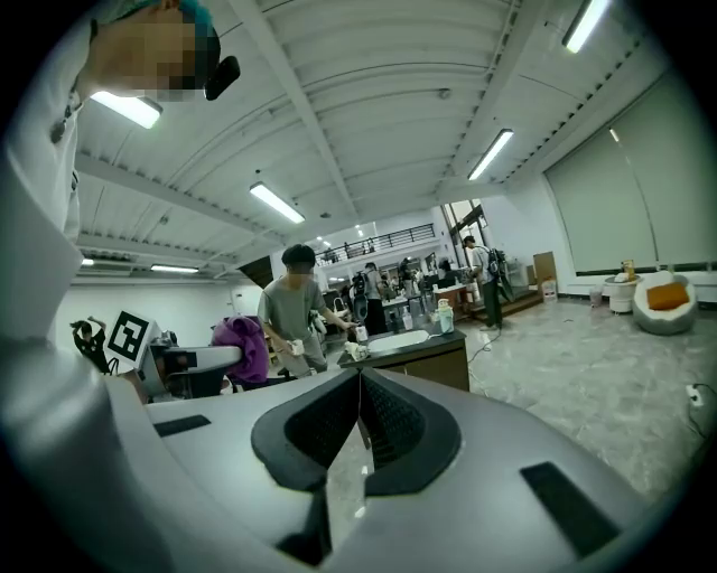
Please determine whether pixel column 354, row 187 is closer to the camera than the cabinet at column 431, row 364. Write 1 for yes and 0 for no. 0
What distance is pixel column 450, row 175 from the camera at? 255 cm
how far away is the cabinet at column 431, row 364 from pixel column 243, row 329 102 cm
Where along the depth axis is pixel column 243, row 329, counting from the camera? 21 cm
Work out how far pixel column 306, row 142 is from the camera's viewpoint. 151 cm
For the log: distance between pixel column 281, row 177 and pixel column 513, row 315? 452 cm
